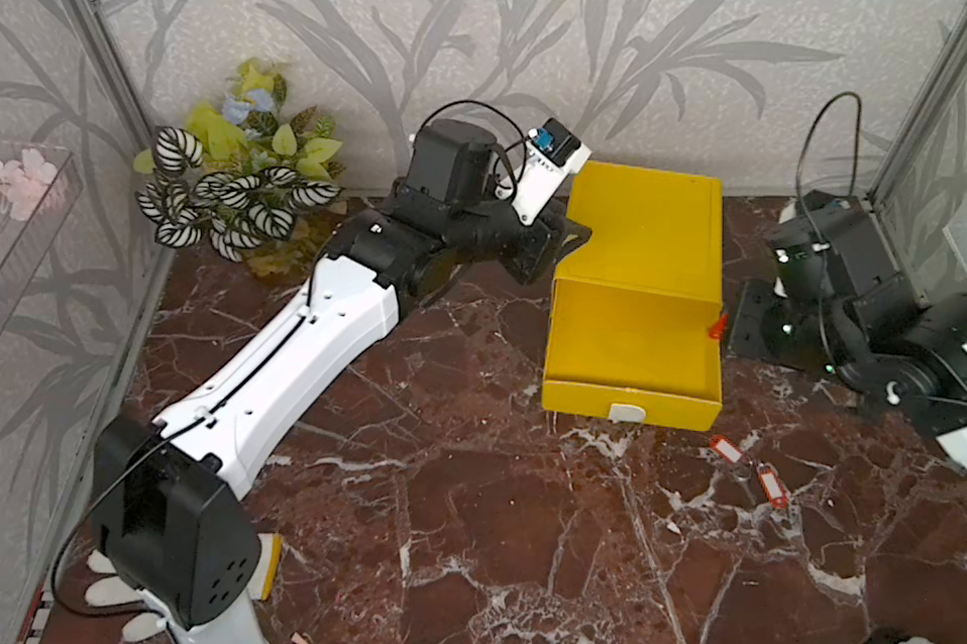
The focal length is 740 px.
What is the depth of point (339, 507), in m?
0.90
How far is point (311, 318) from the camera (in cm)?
52.1
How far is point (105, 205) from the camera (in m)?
1.08
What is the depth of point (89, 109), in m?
1.03
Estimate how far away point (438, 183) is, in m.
0.60
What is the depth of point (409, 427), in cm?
96.9
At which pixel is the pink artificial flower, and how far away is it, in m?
(20, 186), 0.782 m
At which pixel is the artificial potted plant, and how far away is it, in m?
(249, 180), 0.874 m
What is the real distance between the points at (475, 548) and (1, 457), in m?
0.56
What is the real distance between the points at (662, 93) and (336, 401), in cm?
65.7
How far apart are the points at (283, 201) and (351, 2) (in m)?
0.29
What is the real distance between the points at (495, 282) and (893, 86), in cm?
66.9
